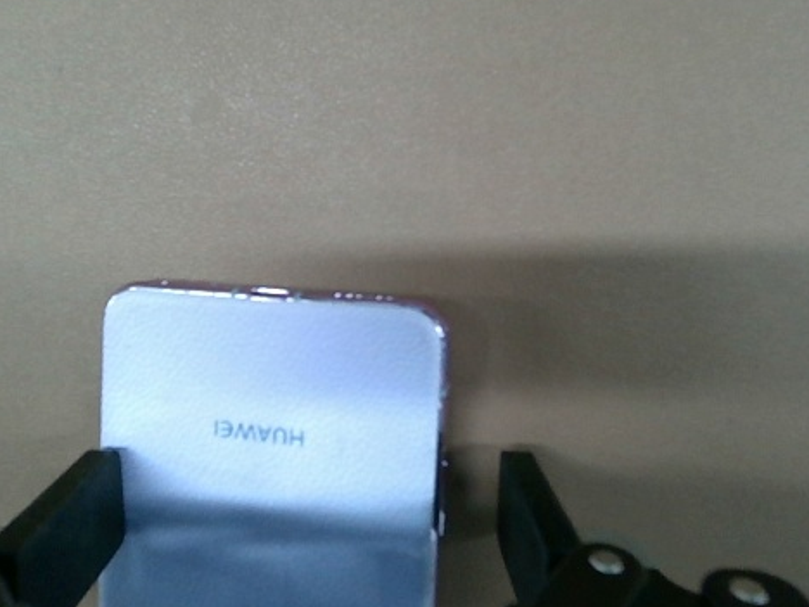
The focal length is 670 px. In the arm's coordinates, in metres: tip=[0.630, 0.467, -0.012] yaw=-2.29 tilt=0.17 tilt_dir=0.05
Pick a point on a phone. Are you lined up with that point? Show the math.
Phone: pixel (272, 431)
Going straight down, the gripper lands at: (316, 469)
Offset right in the image: about -0.005 m
Offset up in the image: about 0.017 m
Image right, in the arm's axes = (cos(yaw), sin(yaw)) = (cos(-2.29), sin(-2.29)) = (-0.659, -0.752)
Image up, in the arm's axes = (-sin(yaw), cos(yaw)) = (0.752, -0.659)
Move = offset right * image right + offset up * image up = -0.005 * (-0.659, -0.752) + 0.017 * (0.752, -0.659) = (0.016, -0.007) m
New position = tip + move = (0.630, 0.467) + (0.016, -0.007) = (0.646, 0.460) m
Distance to move = sqrt(0.016^2 + (-0.007)^2) = 0.017 m
Lined up (within 0.02 m)? 0.017 < 0.02, so yes
